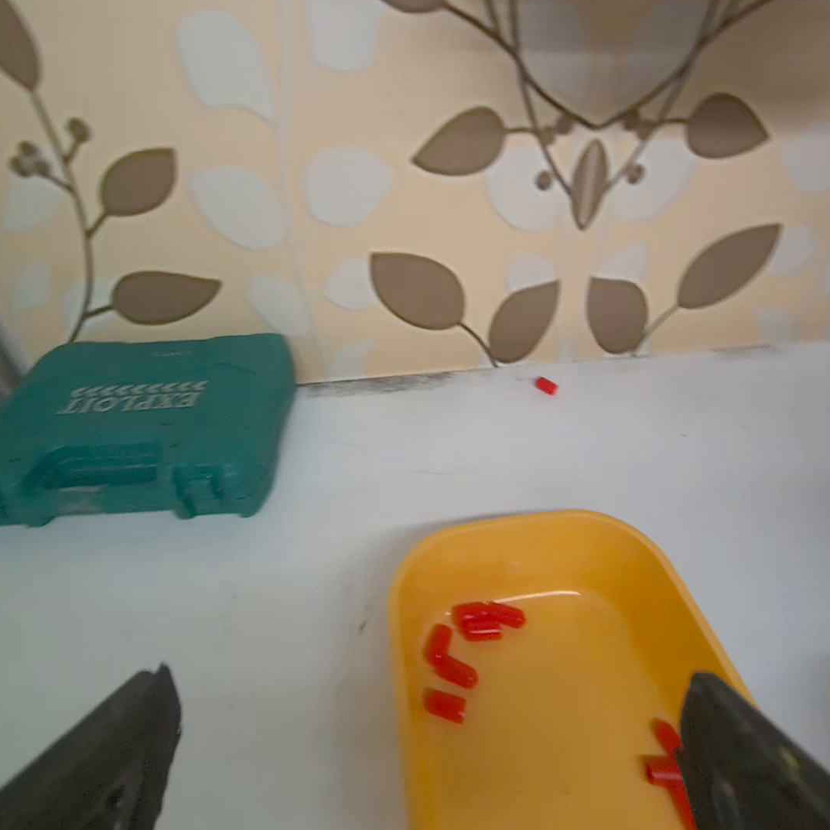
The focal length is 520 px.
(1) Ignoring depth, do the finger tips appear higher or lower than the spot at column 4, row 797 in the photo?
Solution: higher
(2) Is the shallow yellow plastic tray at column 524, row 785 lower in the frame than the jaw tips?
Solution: yes
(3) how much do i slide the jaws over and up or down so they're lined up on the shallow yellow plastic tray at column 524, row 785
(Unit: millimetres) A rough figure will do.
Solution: 51 to the right; 201 down
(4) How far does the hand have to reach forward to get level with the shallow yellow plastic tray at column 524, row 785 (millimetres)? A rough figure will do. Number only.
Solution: 96
